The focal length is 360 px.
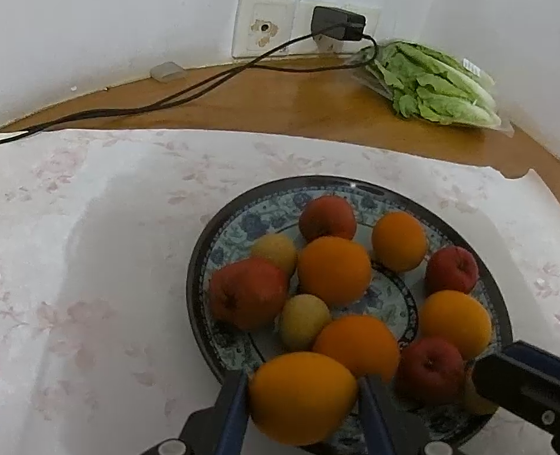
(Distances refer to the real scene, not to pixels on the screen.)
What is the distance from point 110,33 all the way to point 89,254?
10.87 inches

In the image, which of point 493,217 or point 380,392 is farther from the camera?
point 493,217

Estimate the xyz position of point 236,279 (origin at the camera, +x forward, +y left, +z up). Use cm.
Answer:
(14.4, 1.8, -2.1)

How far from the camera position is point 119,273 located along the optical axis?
17.6cm

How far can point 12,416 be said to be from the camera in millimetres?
109

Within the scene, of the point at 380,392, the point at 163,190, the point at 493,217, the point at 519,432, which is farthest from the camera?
the point at 493,217

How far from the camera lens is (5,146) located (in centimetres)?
25.3

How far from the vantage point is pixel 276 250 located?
0.17m

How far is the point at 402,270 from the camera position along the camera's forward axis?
191 mm

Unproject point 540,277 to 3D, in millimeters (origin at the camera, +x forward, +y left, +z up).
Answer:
(228, -204, -31)

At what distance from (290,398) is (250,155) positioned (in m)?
0.21

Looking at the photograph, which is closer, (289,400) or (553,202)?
(289,400)

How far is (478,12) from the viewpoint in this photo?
0.51m

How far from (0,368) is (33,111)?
298 millimetres

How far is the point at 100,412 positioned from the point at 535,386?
0.558 ft

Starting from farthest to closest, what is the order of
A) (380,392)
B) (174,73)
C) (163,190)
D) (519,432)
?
(174,73) > (163,190) > (519,432) > (380,392)

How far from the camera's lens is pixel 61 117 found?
0.28 meters

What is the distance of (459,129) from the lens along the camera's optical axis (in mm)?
424

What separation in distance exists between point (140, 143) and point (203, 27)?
8.28 inches

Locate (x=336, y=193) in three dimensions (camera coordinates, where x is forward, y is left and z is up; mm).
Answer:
(232, -36, 22)

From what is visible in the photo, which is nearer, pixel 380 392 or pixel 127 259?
pixel 380 392

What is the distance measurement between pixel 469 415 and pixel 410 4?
0.68 metres

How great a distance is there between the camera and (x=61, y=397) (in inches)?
4.84
